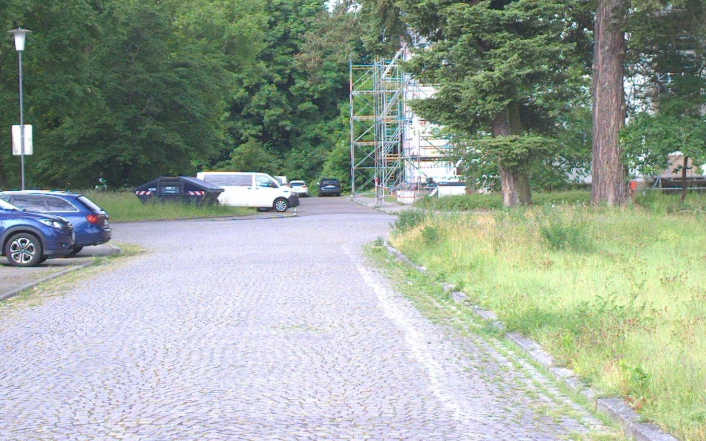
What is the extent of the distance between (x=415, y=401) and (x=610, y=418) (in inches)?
62.0

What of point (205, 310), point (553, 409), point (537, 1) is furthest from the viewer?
point (537, 1)

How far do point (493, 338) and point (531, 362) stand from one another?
7.51 ft

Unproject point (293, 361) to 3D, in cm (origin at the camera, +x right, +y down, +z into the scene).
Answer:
(-51, 119, 1516)

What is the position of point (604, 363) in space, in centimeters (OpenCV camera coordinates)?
(193, 109, 1375)

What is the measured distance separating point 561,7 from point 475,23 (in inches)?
87.3

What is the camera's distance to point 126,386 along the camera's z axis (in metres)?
13.4

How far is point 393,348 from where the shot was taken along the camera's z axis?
1635 centimetres

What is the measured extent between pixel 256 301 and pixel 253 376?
8.48 metres

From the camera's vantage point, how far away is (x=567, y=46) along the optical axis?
150 ft

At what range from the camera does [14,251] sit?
111 feet

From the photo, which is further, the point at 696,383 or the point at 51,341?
the point at 51,341

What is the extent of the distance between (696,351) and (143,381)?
166 inches

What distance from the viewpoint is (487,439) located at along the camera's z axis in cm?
1082

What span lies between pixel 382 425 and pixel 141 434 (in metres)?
1.53

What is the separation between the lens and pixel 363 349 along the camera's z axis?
1614 cm

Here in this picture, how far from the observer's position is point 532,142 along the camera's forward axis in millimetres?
45499

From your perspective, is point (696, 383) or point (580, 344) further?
point (580, 344)

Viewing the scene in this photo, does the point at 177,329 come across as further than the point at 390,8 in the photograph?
No

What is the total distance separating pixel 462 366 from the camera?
48.8 feet

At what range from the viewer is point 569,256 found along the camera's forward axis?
29.2m

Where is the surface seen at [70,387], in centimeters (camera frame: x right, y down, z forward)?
(-213, 125, 1345)

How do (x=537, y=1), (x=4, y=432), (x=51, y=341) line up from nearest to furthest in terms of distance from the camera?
(x=4, y=432)
(x=51, y=341)
(x=537, y=1)
